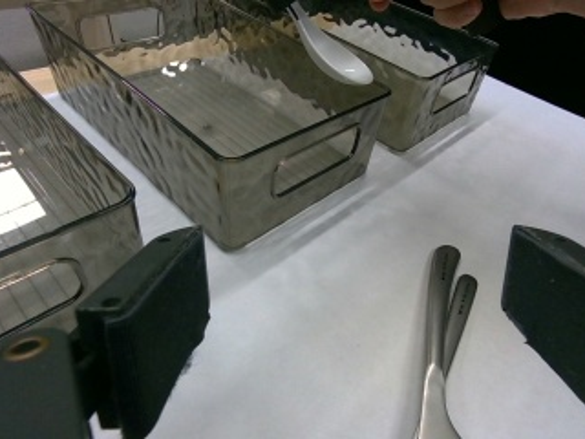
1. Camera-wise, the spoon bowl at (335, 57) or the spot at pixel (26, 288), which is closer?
spot at pixel (26, 288)
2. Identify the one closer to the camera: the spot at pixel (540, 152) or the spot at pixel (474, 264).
spot at pixel (474, 264)
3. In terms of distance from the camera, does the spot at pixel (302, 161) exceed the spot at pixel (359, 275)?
yep
